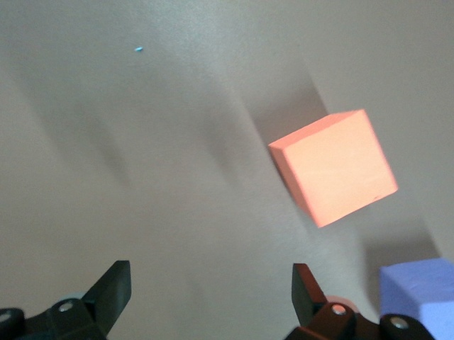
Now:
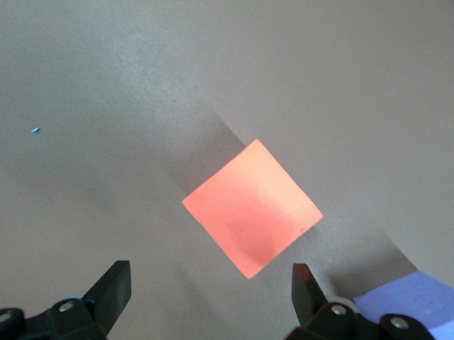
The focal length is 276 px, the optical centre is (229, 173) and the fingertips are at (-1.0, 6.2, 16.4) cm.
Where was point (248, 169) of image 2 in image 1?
[347, 134]
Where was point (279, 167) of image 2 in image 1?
[374, 139]
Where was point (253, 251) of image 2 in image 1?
[329, 206]
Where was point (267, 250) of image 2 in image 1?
[340, 208]
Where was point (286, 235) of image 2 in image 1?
[361, 199]
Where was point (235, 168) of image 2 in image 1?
[336, 130]
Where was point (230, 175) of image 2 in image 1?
[330, 135]
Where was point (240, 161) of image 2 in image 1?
[342, 124]
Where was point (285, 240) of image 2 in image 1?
[358, 203]
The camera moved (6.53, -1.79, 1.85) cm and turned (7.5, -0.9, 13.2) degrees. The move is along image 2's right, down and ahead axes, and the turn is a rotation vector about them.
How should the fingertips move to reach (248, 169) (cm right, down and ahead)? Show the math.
Match in image 1: (347, 134)
Lens distortion: small
Corrected for the turn = (347, 134) rotated by (-7.5, 0.9, -13.2) degrees = (342, 144)
Shift in x = 342 - 248 = 94 px
Pixels from centre = 342 - 229 = 113 px
Depth = (focal length · move right - pixels from centre · move ahead) / shift = (276 · 6.53 - 113 · 1.85) / 94 = (1802.28 - 209.05) / 94 = 1593.23 / 94 = 16.9 cm
Right of the camera = (x - centre x) · depth / focal length = (248 - 229) · 16.9 / 276 = 1.2 cm
Down from the camera = (y - centre y) · depth / focal length = (169 - 173) · 16.9 / 276 = -0.2 cm
From the fingertips = (right, down, depth) - fingertips = (1.2, -0.2, 16.9) - (-1.0, 6.2, 16.4) = (2.2, -6.4, 0.5) cm
Would the fingertips close on that exact spot? no
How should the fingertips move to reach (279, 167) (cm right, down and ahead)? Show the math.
Match in image 1: (374, 139)
Lens distortion: small
Corrected for the turn = (374, 139) rotated by (-7.5, 0.9, -13.2) degrees = (370, 142)
Shift in x = 370 - 279 = 91 px
Pixels from centre = 370 - 229 = 141 px
Depth = (focal length · move right - pixels from centre · move ahead) / shift = (276 · 6.53 - 141 · 1.85) / 91 = (1802.28 - 260.85) / 91 = 1541.43 / 91 = 16.9 cm
Right of the camera = (x - centre x) · depth / focal length = (279 - 229) · 16.9 / 276 = 3.1 cm
Down from the camera = (y - centre y) · depth / focal length = (167 - 173) · 16.9 / 276 = -0.4 cm
From the fingertips = (right, down, depth) - fingertips = (3.1, -0.4, 16.9) - (-1.0, 6.2, 16.4) = (4.1, -6.6, 0.5) cm
Would the fingertips close on that exact spot? no
